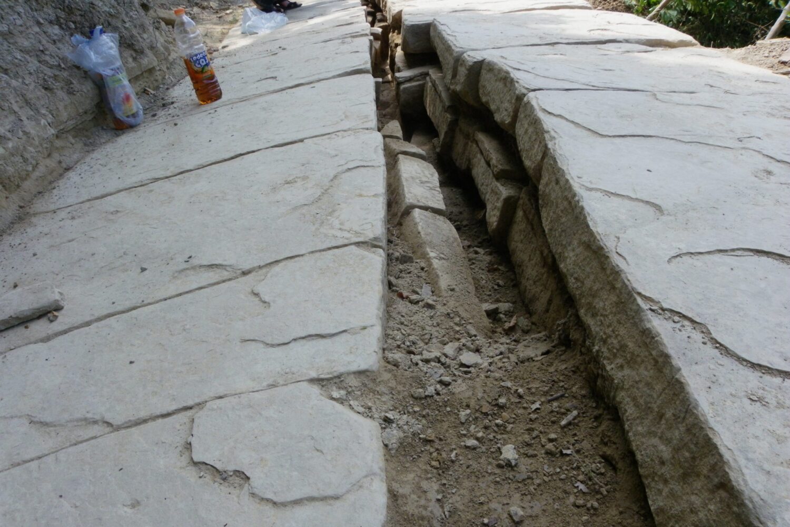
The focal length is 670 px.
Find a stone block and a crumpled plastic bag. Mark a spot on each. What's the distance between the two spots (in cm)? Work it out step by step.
Stone block: at (216, 138), depth ≈ 140.4 cm
Crumpled plastic bag: at (107, 74), depth ≈ 147.0 cm
Gap across the image ≈ 29.6 cm
Depth gap = 147.0 − 140.4 = 6.6 cm
Distance = √(gap across the image² + depth gap²) = √(29.6² + 6.6²) = 30.3 cm
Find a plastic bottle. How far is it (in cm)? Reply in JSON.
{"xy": [196, 58], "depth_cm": 154.4}
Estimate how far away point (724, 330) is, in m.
0.737
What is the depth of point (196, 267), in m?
1.027
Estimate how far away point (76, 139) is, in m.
1.439
